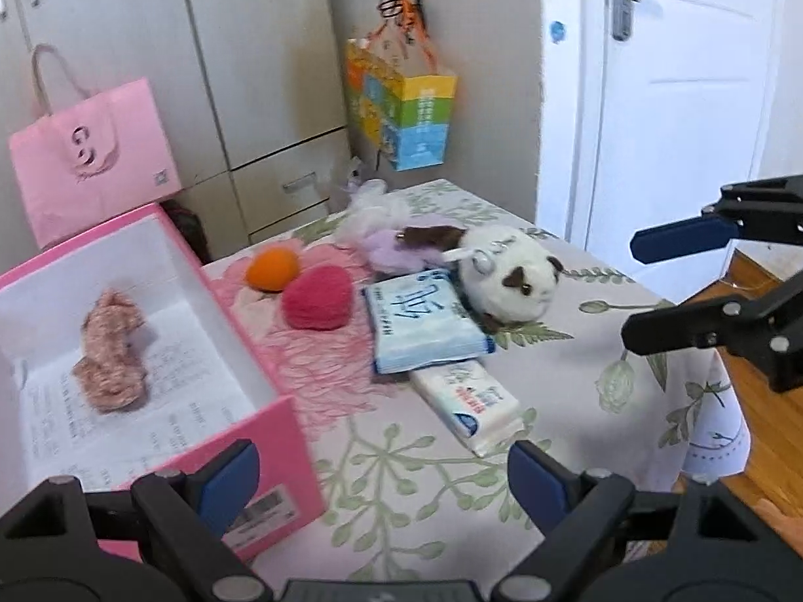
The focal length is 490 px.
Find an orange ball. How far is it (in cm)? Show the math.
Position in the image: (272, 268)
Opposite edges: (253, 289), (293, 248)
Size in the image = sqrt((293 - 253)^2 + (289 - 248)^2) = 57 px
Physical size: about 5.3 cm
Distance from the camera = focal length * physical size / size in the image = 490 * 5.3 / 57 = 45.6 cm
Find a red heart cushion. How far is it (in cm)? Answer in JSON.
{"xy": [317, 299], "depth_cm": 39.2}
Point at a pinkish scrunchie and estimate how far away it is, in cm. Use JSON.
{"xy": [114, 351], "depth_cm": 33.2}
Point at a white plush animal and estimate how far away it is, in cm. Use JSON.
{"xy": [507, 273], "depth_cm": 35.8}
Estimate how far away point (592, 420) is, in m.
0.312
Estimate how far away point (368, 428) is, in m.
0.329
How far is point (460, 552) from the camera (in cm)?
25.1
